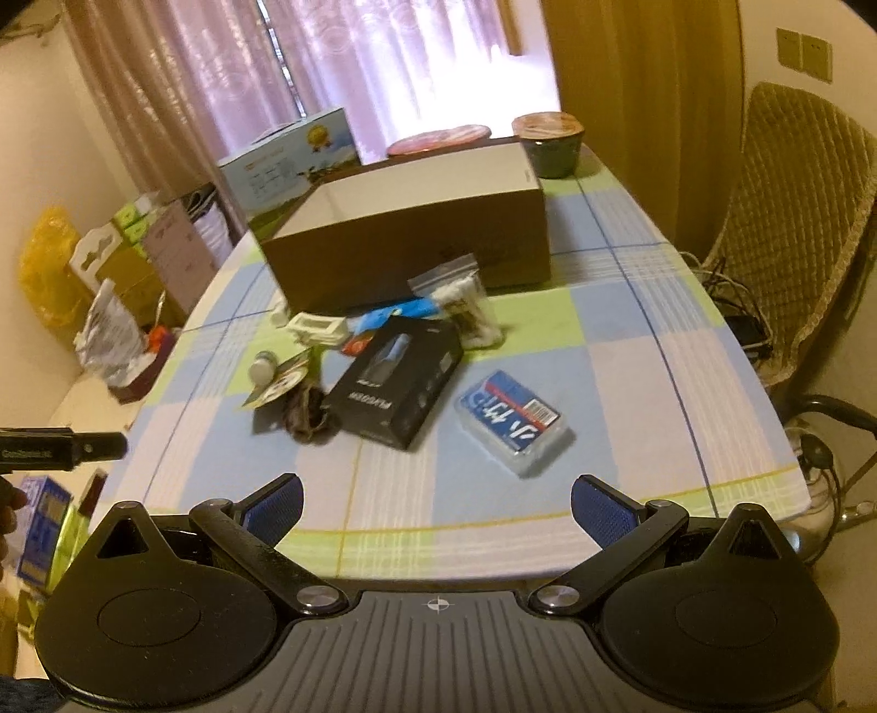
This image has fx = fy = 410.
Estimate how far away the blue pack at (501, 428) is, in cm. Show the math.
True size ≈ 5.9 cm
Opposite edges: (484, 448), (535, 393)
Size in pixels = √((535 − 484)² + (448 − 393)²) = 75 px
Depth = focal length × true size ÷ size in pixels = 410 × 5.9 ÷ 75 = 32.3 cm
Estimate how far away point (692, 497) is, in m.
0.256
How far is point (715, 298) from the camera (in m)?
0.742
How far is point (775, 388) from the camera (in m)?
0.630
